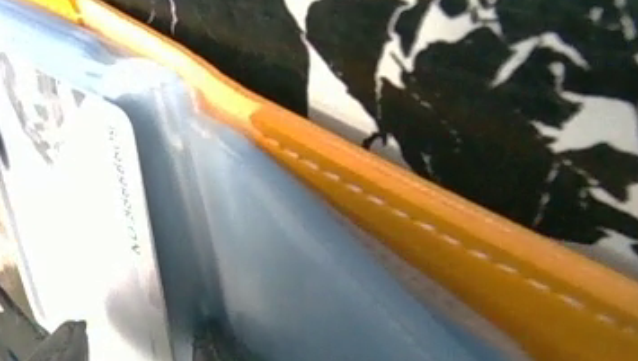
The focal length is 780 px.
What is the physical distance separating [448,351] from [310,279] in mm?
20

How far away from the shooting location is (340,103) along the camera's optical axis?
0.302 ft

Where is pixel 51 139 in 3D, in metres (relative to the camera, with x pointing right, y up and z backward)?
(-0.047, 0.008, -0.133)

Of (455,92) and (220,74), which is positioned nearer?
(455,92)

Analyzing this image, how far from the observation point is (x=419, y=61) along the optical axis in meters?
0.08

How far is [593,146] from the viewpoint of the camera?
0.240 feet

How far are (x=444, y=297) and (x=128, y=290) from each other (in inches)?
2.68

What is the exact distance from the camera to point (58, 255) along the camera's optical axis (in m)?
0.16

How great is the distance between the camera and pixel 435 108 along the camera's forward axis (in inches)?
3.26

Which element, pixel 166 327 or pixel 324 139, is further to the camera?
pixel 166 327

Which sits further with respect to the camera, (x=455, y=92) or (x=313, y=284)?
(x=313, y=284)

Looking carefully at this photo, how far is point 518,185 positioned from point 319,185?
0.078 ft

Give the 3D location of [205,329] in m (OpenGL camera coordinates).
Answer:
(-0.019, -0.025, -0.128)

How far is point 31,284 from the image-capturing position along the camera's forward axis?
0.18 m

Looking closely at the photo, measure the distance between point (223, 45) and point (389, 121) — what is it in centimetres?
2.6

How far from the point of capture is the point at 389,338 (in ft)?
0.31

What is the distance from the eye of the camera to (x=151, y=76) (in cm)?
10.8

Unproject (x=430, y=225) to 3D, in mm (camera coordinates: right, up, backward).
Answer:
(11, -5, -86)

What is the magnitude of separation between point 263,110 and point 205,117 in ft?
0.04

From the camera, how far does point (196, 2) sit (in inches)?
3.97

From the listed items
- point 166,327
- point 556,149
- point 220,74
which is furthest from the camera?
point 166,327

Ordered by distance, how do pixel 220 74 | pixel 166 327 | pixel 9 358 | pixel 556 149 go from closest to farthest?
pixel 556 149 < pixel 220 74 < pixel 166 327 < pixel 9 358
